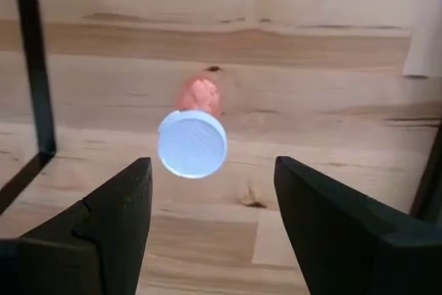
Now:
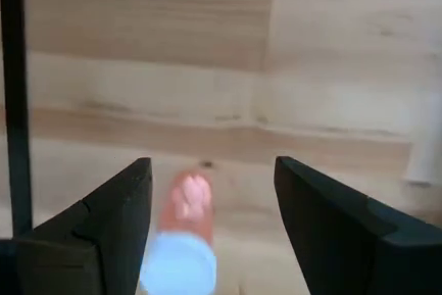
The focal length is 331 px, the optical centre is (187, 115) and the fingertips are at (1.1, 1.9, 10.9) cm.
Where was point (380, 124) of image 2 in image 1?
[379, 18]
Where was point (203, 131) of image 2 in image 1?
[209, 35]
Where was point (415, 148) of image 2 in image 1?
[414, 41]
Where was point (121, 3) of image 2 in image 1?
out of view
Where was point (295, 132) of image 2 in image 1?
[298, 31]
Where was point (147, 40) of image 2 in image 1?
out of view
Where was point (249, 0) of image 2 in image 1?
out of view
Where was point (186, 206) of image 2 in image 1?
[195, 106]
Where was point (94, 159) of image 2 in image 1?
[107, 71]
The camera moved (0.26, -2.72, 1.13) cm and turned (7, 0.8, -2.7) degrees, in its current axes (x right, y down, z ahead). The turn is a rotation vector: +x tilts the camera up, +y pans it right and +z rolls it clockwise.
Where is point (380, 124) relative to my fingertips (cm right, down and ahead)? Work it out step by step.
Match in image 1: (379, 18)
Lens distortion: small
With the camera's turn undone = (379, 18) rotated by (-7, -0.8, 2.7) degrees = (371, 70)
Shift in y = 70 - 124 = -54 px
Pixels from centre = 70 - 115 = -45 px
Depth = (focal length * move down - pixels from centre * move ahead) / shift = (331 * (-2.72) - (-45) * 1.13) / (-54) = (-900.32 - (-50.85)) / (-54) = -849.47 / (-54) = 15.7 cm
Right of the camera = (x - centre x) * depth / focal length = (380 - 187) * 15.7 / 331 = 9.2 cm
Down from the camera = (y - centre y) * depth / focal length = (124 - 115) * 15.7 / 331 = 0.4 cm
From the fingertips = (right, down, depth) - fingertips = (9.2, 0.4, 15.7) - (1.1, 1.9, 10.9) = (8.1, -1.5, 4.8) cm
Between the fingers? no
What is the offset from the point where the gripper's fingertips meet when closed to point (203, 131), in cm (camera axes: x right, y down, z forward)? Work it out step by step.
Match in image 1: (209, 35)
Lens distortion: small
With the camera's turn undone = (209, 35) rotated by (-7, -0.8, 2.7) degrees = (207, 78)
Shift in y = 78 - 131 = -53 px
Pixels from centre = 78 - 115 = -37 px
Depth = (focal length * move down - pixels from centre * move ahead) / shift = (331 * (-2.72) - (-37) * 1.13) / (-53) = (-900.32 - (-41.81)) / (-53) = -858.51 / (-53) = 16.2 cm
Right of the camera = (x - centre x) * depth / focal length = (203 - 187) * 16.2 / 331 = 0.8 cm
Down from the camera = (y - centre y) * depth / focal length = (131 - 115) * 16.2 / 331 = 0.8 cm
From the fingertips = (right, down, depth) - fingertips = (0.8, 0.8, 16.2) - (1.1, 1.9, 10.9) = (-0.3, -1.1, 5.3) cm
Between the fingers? no
